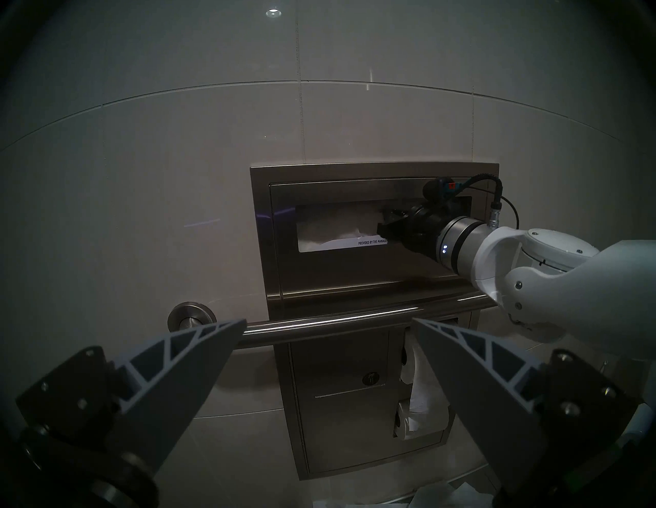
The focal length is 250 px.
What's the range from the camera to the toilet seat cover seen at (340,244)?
42.2 cm.
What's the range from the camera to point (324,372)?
47.5 cm.
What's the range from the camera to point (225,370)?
44.5 cm.
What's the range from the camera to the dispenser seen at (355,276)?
43.8 cm.
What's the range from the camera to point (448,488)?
68.8 cm.
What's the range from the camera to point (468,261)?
27.2 cm.
